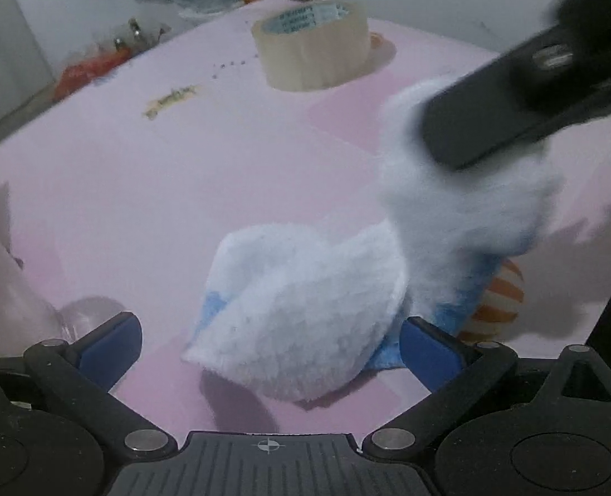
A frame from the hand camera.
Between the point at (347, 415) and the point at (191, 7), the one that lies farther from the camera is the point at (191, 7).
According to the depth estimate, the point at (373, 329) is 14.9cm from the camera.
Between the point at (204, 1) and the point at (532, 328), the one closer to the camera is the point at (532, 328).
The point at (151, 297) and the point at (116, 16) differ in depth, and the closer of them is the point at (151, 297).
